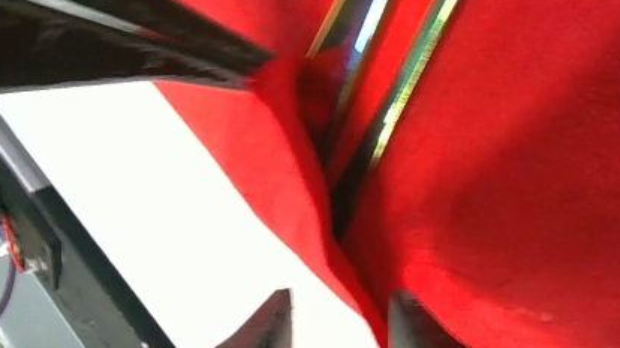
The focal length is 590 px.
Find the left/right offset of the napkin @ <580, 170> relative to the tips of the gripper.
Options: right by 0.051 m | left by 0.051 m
right by 0.051 m
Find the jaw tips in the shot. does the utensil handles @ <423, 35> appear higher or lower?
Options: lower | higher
higher
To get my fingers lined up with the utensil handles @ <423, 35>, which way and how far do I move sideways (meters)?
Right by 0.019 m.
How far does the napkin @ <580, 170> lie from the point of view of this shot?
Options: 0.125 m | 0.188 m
0.125 m
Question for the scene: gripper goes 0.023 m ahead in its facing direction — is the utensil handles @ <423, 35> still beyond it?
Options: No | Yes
Yes
